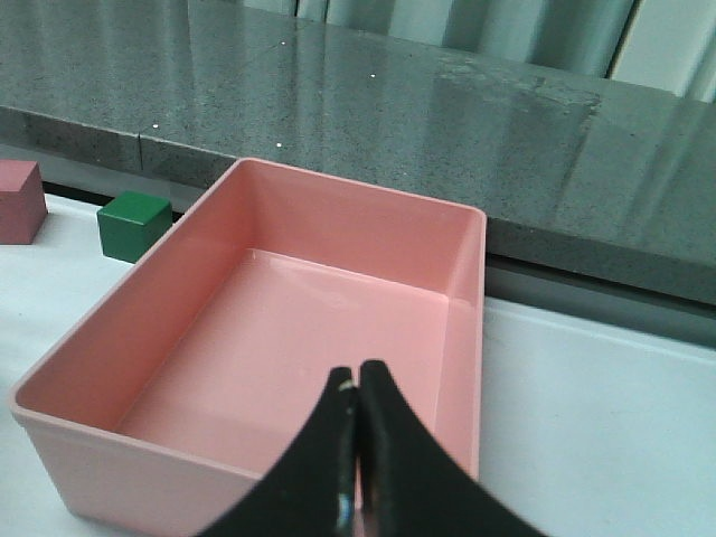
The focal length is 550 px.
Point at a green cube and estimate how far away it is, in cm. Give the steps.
Position in the image: (135, 218)
Edges: (103, 250), (156, 197)
Size in the image = √((156 − 103)² + (250 − 197)²) = 75 px
Real size ≈ 7.2 cm
Depth = focal length × real size ÷ size in the image = 550 × 7.2 ÷ 75 = 52.8 cm
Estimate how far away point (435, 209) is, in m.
0.505
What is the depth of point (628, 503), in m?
0.388
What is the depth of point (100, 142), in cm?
56.6
